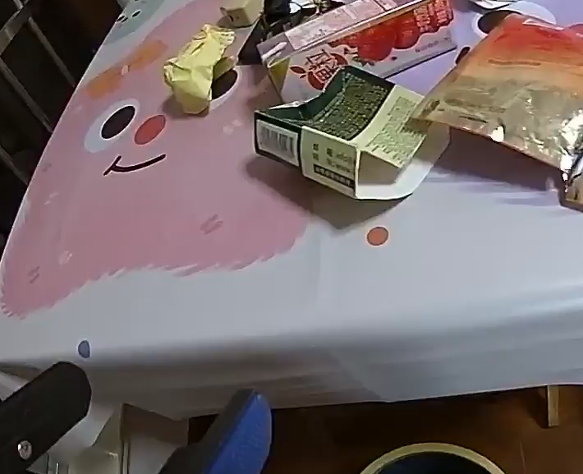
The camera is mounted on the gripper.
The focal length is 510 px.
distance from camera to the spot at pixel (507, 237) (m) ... 0.246
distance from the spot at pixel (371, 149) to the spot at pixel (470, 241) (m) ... 0.081
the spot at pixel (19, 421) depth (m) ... 0.117
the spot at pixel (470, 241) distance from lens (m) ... 0.254
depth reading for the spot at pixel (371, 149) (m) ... 0.292
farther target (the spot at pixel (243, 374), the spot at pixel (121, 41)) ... spot at pixel (121, 41)
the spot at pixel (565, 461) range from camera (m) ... 0.689
